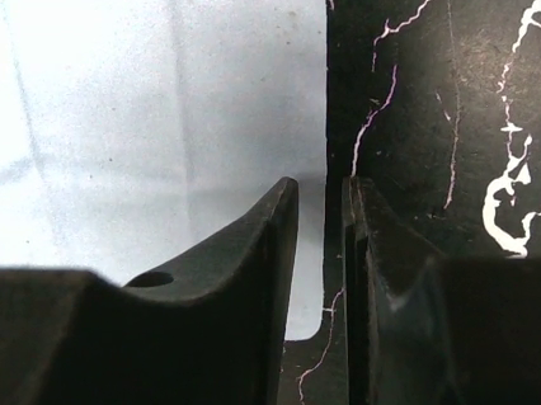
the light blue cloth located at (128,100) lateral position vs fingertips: Left: 5.5 centimeters.
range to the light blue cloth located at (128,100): 14.5 centimeters.
